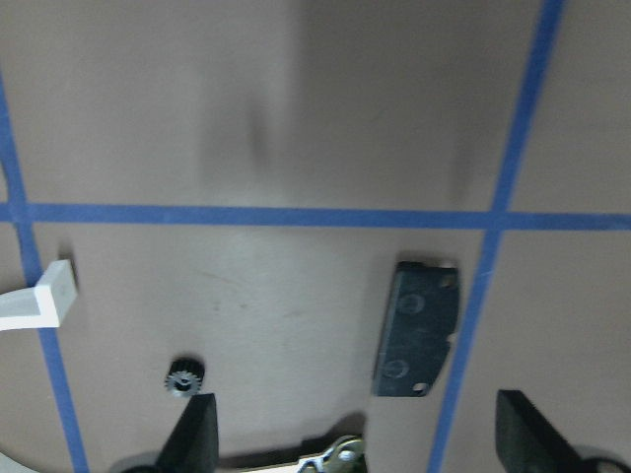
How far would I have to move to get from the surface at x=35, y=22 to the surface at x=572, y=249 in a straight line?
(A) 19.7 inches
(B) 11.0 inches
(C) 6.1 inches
B
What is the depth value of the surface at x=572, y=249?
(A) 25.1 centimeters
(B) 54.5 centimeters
A
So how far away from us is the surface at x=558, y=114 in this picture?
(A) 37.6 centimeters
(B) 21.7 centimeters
B
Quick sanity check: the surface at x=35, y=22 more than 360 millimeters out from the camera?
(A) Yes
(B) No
B
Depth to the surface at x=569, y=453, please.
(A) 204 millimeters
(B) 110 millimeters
B
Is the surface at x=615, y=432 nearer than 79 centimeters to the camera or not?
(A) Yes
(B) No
A
